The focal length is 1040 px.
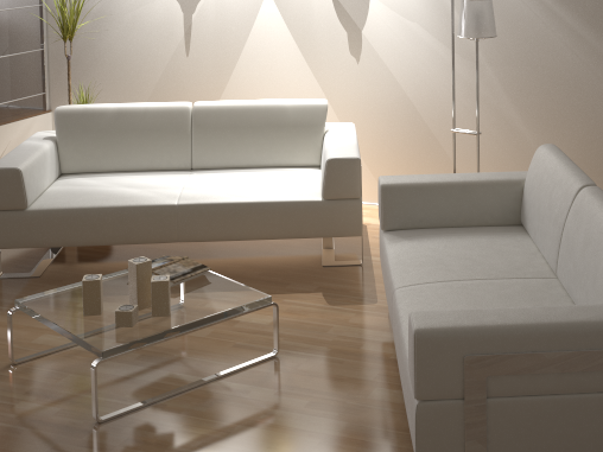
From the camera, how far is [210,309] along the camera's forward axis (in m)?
4.17

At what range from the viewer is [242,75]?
6.53 metres

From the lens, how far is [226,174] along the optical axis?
5539 millimetres

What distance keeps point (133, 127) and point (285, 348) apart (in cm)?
180

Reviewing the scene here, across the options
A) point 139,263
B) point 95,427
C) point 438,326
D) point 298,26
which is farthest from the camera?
point 298,26

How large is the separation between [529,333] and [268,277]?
93.2 inches

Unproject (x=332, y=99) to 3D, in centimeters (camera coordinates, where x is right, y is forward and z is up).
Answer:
(18, 630, 75)

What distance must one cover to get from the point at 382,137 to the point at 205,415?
2.71 m

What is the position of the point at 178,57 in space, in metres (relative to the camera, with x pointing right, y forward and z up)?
(-0.80, 6.71, 1.07)

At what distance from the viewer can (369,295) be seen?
494 cm

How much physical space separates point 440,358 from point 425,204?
1.59m

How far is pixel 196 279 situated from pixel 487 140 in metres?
2.19

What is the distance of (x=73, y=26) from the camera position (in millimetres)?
6348

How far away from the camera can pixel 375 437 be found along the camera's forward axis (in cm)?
370

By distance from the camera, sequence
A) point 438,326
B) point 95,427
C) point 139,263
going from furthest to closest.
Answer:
point 139,263 > point 95,427 > point 438,326

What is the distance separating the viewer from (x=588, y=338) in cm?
302

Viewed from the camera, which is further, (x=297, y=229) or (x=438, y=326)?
(x=297, y=229)

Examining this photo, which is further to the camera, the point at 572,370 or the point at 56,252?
the point at 56,252

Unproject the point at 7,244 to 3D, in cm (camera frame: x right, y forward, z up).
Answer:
(-138, 519, -7)

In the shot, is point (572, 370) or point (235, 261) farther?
point (235, 261)

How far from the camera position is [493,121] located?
5.90 meters

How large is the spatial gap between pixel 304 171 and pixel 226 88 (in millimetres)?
1281

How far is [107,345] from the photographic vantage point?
3.88 metres
